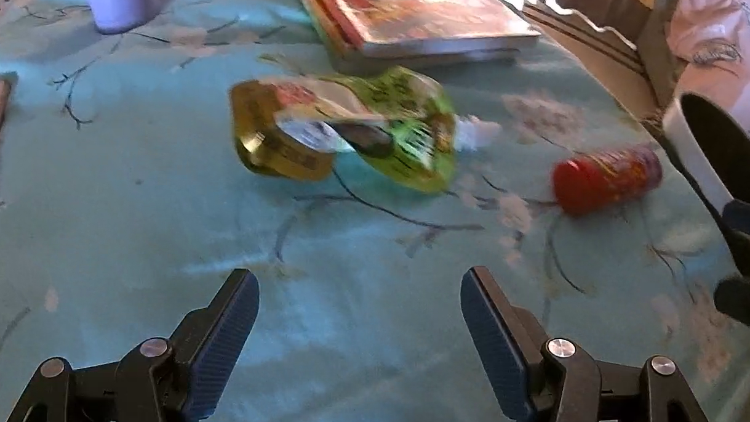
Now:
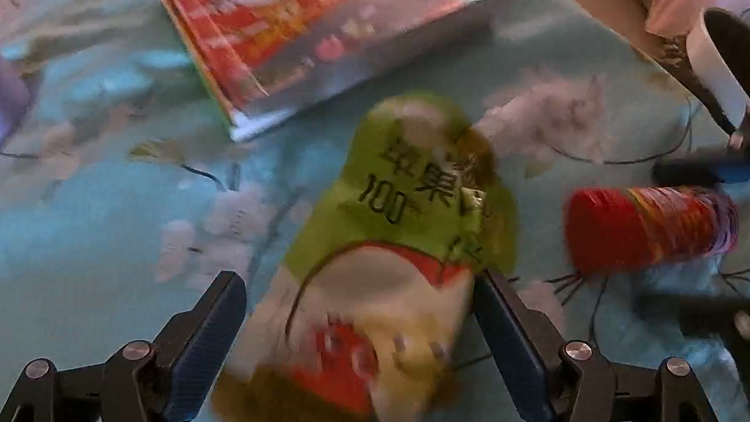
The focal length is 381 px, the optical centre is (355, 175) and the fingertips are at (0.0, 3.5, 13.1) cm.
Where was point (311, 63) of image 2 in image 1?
[404, 37]
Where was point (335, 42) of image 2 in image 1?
[419, 31]
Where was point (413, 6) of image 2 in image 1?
[469, 27]
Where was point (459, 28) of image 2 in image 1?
[494, 52]
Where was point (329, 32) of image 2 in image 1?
[416, 25]
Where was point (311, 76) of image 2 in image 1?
[405, 42]
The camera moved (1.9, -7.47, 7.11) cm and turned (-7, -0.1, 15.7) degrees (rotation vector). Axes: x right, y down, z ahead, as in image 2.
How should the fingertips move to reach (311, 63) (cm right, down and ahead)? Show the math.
In image 1: (404, 37)
Lens distortion: too large to triangulate
Depth by eye ≈ 14.1 cm
Right of the camera ≈ -1.7 cm
Down from the camera ≈ -4.3 cm
Offset = (right, down, depth) - fingertips = (-1.7, -4.3, 14.1) - (0.0, 3.5, 13.1) = (-1.7, -7.8, 1.0) cm
Between the fingers? no
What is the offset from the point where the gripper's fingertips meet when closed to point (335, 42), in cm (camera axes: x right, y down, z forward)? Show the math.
In image 1: (419, 31)
Lens distortion: too large to triangulate
Depth by eye ≈ 14.8 cm
Right of the camera ≈ -0.8 cm
Down from the camera ≈ -5.4 cm
Offset = (right, down, depth) - fingertips = (-0.8, -5.4, 14.8) - (0.0, 3.5, 13.1) = (-0.8, -8.9, 1.7) cm
Between the fingers? no
